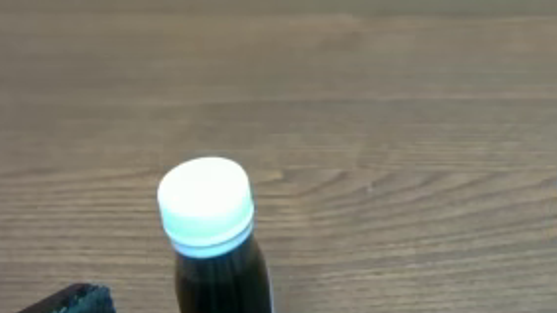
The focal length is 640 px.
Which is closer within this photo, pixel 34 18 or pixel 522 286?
pixel 522 286

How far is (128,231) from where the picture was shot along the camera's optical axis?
38.5cm

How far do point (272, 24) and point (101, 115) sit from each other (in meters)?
0.182

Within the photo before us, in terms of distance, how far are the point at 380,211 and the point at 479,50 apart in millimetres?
224

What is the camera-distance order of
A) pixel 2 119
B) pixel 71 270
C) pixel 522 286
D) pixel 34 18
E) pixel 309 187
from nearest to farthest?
pixel 522 286 < pixel 71 270 < pixel 309 187 < pixel 2 119 < pixel 34 18

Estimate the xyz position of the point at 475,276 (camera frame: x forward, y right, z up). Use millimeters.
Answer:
(320, 100, -62)

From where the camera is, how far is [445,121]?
1.440 feet

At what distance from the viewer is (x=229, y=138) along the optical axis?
1.480 feet

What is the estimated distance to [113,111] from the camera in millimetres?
498

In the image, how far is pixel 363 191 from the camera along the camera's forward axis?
1.268 feet

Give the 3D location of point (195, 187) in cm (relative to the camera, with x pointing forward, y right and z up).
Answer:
(22.1, -2.6, -1.0)

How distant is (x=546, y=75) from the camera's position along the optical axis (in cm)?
47.5

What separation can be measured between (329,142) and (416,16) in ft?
0.721

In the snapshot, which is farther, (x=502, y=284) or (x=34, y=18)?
(x=34, y=18)

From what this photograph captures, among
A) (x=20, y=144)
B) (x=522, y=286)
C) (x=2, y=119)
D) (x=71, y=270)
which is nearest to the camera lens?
(x=522, y=286)

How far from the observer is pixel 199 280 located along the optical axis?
22.5 centimetres

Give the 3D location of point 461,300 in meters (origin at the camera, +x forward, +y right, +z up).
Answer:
(0.310, 0.090, -0.071)

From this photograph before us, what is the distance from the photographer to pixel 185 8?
639mm

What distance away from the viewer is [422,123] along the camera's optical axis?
0.440 metres

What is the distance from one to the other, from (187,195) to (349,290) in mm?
136

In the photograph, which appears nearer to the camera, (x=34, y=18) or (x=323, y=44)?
(x=323, y=44)

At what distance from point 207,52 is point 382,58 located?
0.492ft

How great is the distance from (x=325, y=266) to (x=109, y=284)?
10.8 centimetres
